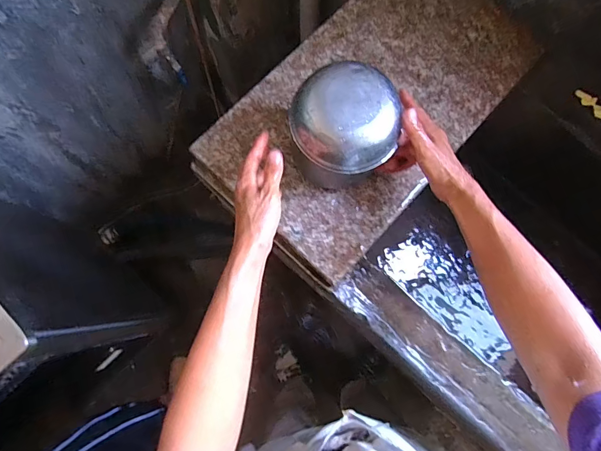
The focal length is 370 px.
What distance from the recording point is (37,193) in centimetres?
97.6

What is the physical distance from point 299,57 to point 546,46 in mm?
426

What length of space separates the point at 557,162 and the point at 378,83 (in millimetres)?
507

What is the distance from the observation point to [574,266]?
0.801m

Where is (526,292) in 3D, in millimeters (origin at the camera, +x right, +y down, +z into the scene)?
(217, 64, 358)

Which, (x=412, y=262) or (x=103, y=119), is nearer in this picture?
(x=412, y=262)

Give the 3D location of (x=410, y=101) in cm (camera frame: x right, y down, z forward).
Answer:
(14.6, -16.4, 48.9)

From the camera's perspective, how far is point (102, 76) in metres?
0.865

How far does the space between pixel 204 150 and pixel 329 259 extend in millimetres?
249

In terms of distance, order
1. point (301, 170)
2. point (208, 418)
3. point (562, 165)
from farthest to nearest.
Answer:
point (562, 165) > point (301, 170) > point (208, 418)

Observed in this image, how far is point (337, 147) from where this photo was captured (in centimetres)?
42.2

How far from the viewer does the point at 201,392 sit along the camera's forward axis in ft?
1.108

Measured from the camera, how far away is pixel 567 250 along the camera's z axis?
0.795 meters

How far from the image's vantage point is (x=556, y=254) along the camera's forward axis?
0.822 metres

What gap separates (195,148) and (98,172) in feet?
2.286

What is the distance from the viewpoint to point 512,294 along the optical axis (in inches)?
14.48

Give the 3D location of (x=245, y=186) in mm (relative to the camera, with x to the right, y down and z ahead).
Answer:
(-61, -44, 416)

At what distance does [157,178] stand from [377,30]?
90.4 centimetres

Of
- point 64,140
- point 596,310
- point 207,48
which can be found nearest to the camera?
point 596,310

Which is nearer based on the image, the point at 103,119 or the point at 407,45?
the point at 407,45

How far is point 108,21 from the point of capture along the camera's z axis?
766 mm

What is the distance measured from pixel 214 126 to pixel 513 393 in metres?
0.587

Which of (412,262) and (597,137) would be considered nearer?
(597,137)
